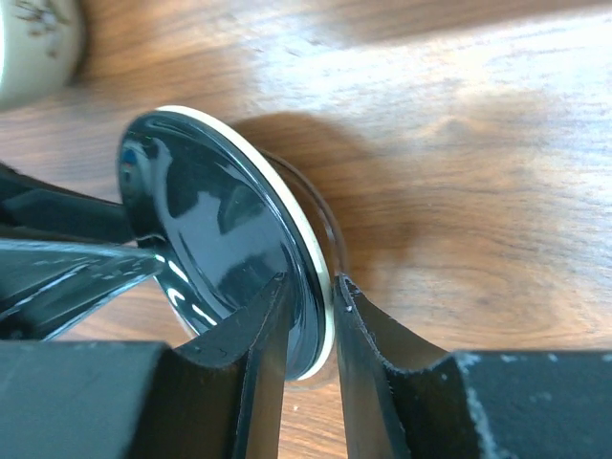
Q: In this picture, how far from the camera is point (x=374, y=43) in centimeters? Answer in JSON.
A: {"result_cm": 16.7}
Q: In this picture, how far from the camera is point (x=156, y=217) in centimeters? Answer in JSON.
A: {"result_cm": 20.8}
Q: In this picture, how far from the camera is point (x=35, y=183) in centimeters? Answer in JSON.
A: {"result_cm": 21.3}
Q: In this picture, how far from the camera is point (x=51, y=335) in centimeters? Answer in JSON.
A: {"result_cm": 18.7}
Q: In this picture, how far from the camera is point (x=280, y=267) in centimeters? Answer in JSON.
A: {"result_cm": 16.9}
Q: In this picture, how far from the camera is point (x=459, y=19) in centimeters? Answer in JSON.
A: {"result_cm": 15.1}
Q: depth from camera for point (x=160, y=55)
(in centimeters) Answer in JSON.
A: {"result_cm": 22.1}
